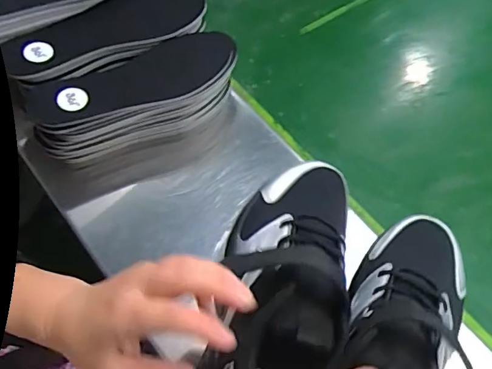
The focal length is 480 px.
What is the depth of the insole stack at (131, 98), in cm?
51.5
